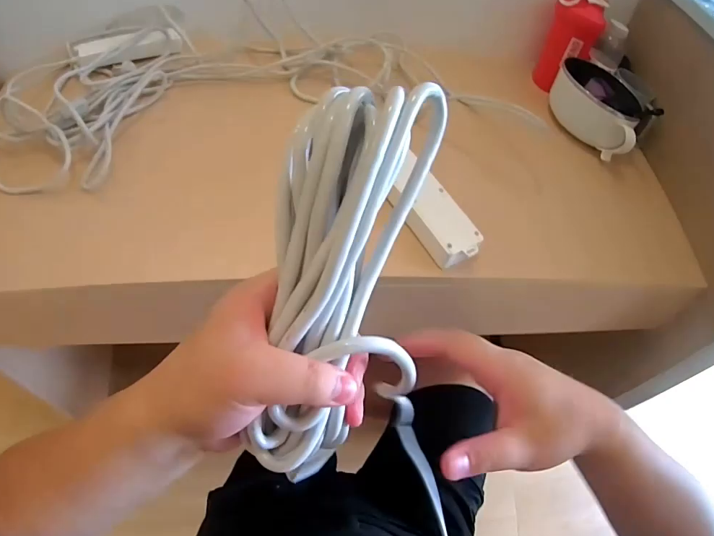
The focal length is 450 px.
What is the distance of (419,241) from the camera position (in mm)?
466

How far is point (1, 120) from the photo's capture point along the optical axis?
1.499 feet

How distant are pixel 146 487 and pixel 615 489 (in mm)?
321

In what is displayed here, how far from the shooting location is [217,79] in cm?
58.6

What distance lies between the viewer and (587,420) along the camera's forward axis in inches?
9.38

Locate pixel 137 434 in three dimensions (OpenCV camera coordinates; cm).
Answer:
(-11.0, 8.2, 19.3)

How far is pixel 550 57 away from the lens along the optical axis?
0.681m

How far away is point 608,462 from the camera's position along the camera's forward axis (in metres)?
0.247

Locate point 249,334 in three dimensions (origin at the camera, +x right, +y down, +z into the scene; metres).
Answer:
(-0.052, 0.032, 0.209)

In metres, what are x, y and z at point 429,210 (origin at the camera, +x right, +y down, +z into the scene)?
(0.077, -0.062, 0.468)

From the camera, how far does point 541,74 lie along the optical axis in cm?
71.7

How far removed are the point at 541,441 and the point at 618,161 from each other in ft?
1.976

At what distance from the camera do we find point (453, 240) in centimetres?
45.3

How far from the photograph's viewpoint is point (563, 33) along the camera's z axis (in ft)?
2.067
